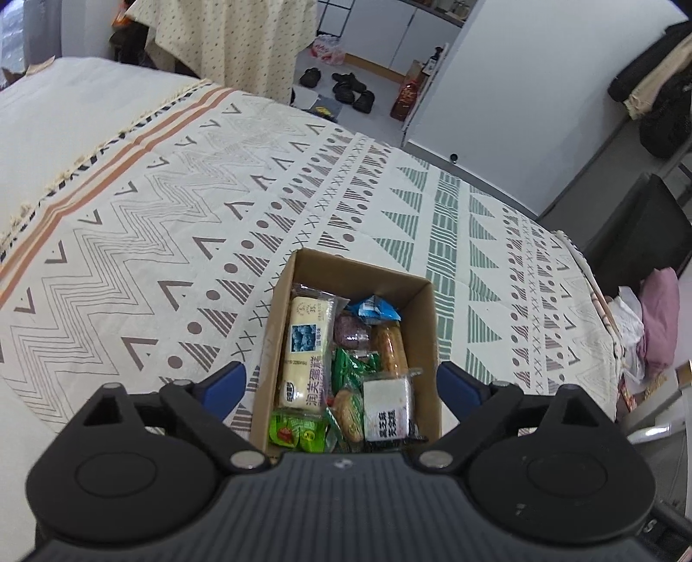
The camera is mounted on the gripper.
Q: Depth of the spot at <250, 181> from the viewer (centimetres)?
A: 48.9 centimetres
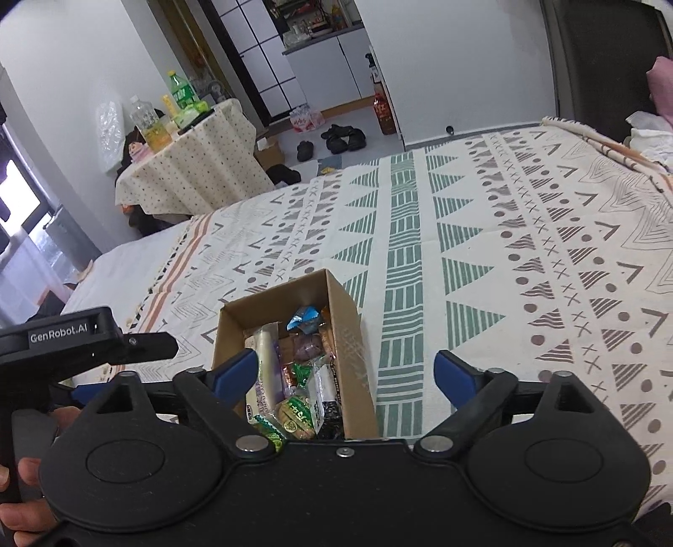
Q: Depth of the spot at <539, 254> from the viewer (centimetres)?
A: 37.2 centimetres
